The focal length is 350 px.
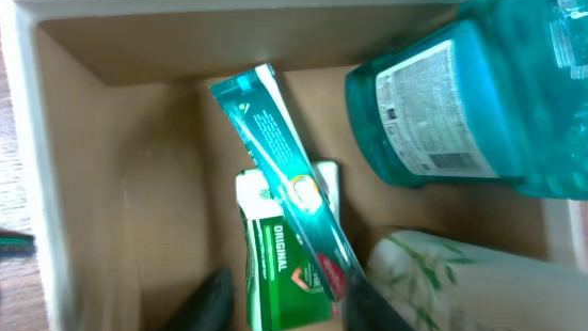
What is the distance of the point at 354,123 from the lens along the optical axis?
0.209 m

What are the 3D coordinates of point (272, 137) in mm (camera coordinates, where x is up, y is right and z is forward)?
(13, -10, 165)

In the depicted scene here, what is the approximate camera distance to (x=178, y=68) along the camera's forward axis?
0.168m

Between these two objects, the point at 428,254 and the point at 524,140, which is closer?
the point at 524,140

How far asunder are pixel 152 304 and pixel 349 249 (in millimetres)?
113

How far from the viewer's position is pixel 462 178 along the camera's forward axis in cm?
15.3

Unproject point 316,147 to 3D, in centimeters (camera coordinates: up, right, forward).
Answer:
(1.1, 1.4, 21.4)

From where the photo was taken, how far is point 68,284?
97 millimetres

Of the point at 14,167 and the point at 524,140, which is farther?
the point at 14,167

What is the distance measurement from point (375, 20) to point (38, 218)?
0.449ft

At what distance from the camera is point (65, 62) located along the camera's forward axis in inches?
4.77

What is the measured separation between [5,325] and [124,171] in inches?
3.75

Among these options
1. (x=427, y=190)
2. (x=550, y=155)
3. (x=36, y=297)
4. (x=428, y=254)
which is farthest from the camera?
(x=427, y=190)

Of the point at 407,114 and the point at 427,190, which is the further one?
the point at 427,190

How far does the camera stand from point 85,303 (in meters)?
0.108

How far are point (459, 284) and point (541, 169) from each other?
50mm

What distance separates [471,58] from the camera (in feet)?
0.394

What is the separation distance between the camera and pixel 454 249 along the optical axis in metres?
0.151

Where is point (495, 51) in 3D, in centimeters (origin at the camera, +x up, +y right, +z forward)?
(3.8, 6.7, 11.4)

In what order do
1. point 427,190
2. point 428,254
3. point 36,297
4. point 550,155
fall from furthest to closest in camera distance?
point 427,190 → point 36,297 → point 428,254 → point 550,155

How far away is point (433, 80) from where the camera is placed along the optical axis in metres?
0.137

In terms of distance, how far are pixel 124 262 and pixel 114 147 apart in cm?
5.9

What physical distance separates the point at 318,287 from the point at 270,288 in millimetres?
24
